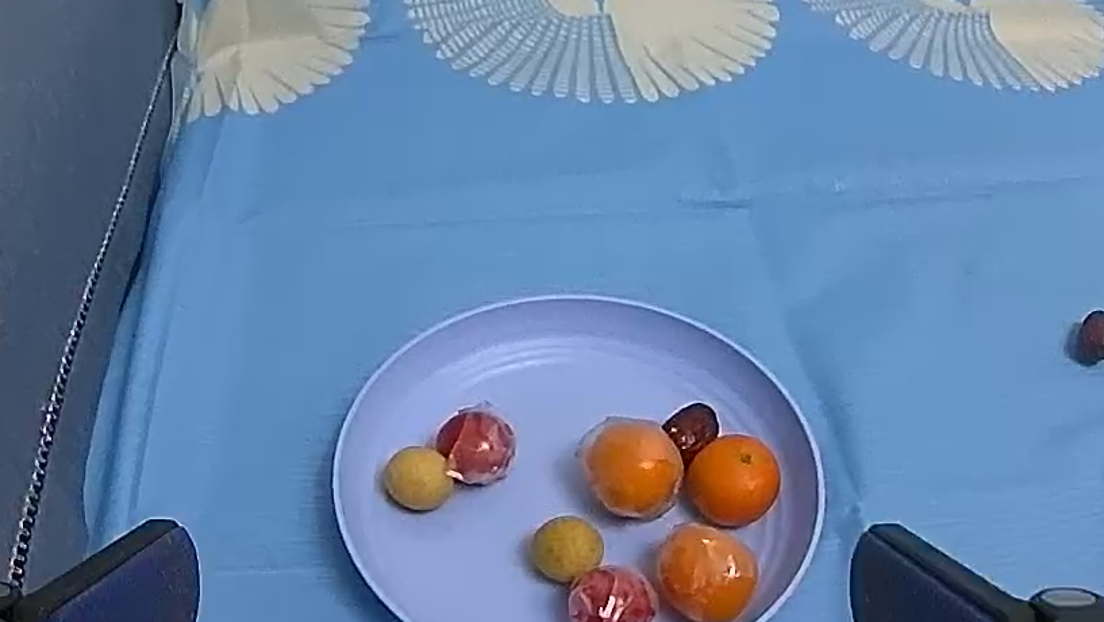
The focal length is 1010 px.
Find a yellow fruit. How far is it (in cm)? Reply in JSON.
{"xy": [414, 480], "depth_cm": 40.1}
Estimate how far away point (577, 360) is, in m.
0.47
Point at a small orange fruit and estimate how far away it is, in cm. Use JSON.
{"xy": [737, 473], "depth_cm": 39.7}
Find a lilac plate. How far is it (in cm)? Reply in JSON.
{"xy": [564, 364], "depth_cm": 46.7}
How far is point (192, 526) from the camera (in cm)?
40.1
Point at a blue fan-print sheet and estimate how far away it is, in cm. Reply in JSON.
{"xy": [865, 144], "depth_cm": 61.3}
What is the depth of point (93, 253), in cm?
47.2
